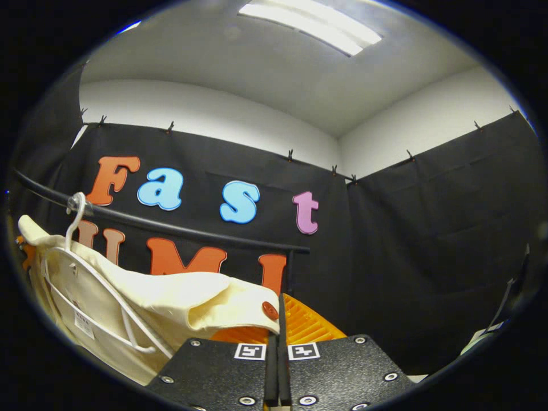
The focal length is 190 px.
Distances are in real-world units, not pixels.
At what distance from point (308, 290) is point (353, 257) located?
1.447ft

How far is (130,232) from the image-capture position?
0.687 meters

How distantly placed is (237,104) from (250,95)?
8.33 inches

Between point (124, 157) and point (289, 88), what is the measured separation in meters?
1.819

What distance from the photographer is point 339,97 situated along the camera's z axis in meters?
1.674

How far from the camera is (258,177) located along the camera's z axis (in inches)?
42.37

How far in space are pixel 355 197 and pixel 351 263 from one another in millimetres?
569

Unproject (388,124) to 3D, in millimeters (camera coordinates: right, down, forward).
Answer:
(1265, -1035, 1550)

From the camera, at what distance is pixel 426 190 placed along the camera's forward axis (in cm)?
82.7

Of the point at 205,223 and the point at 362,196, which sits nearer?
the point at 205,223

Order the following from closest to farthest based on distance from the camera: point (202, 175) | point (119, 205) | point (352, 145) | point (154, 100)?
point (119, 205) → point (202, 175) → point (154, 100) → point (352, 145)

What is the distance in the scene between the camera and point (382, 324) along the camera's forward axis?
74.4 cm

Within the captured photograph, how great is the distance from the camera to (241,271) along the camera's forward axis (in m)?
0.884

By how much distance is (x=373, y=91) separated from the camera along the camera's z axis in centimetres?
139.6

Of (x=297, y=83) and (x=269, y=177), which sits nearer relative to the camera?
(x=269, y=177)

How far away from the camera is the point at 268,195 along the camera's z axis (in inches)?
42.33

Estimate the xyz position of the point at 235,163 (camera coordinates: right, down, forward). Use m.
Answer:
(-0.228, -0.282, 1.039)

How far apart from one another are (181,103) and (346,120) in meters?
1.998

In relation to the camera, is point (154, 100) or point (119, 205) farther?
point (154, 100)

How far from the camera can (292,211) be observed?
3.620ft

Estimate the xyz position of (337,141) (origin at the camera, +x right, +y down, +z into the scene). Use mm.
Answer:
(962, -1120, 2526)

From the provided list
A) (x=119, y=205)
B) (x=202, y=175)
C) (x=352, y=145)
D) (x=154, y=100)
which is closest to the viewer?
(x=119, y=205)

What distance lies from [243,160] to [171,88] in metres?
1.483
